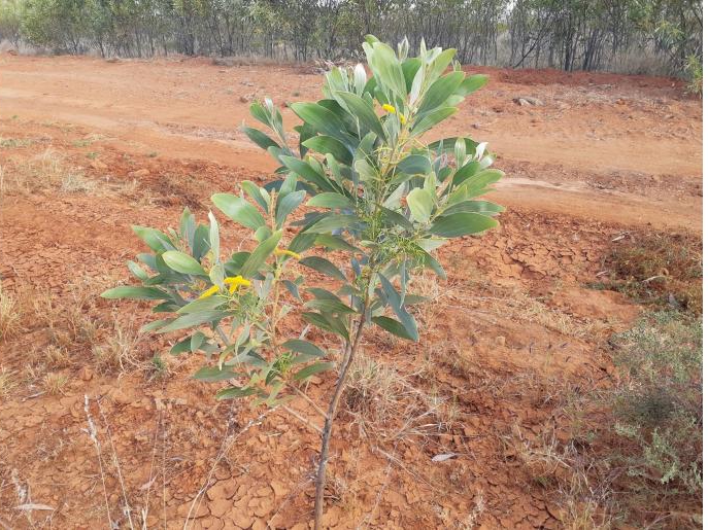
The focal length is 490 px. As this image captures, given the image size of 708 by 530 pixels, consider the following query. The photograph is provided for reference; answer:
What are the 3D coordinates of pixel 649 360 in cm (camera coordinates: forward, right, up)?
(243, 145, -47)

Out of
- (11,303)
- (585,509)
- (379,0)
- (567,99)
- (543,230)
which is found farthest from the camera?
(379,0)

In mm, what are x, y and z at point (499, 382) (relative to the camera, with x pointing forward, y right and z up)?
(2503, 736, -595)

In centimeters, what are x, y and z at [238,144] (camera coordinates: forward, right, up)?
(743, -174, 182)

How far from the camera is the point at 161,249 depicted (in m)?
1.10

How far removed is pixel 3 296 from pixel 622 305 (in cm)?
398

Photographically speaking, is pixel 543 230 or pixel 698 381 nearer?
pixel 698 381

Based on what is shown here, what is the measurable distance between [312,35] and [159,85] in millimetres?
5907

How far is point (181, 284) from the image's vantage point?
45.9 inches

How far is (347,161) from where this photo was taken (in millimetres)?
1180

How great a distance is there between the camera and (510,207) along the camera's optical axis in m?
5.15

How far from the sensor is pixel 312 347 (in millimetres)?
1437

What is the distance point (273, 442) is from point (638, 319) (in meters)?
2.45

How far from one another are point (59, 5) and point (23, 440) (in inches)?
943

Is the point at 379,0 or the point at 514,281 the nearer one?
the point at 514,281

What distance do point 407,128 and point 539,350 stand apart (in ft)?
6.93

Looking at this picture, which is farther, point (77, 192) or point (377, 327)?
point (77, 192)

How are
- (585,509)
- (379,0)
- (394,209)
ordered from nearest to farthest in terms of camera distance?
(394,209) < (585,509) < (379,0)

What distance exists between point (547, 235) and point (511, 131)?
4.37 meters

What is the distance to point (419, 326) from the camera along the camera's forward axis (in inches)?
114

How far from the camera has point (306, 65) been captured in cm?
1573

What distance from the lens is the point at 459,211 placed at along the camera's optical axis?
107cm

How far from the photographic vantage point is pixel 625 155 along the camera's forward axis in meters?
7.03
